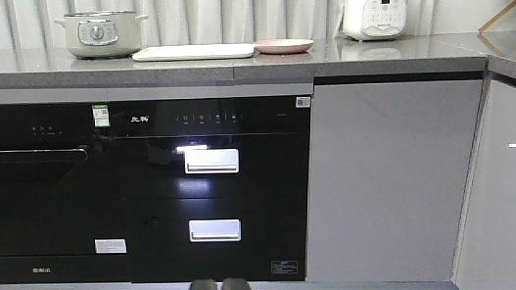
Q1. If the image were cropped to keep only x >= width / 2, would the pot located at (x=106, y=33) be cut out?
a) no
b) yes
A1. b)

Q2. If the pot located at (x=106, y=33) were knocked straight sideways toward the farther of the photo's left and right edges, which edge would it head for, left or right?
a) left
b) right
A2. b)

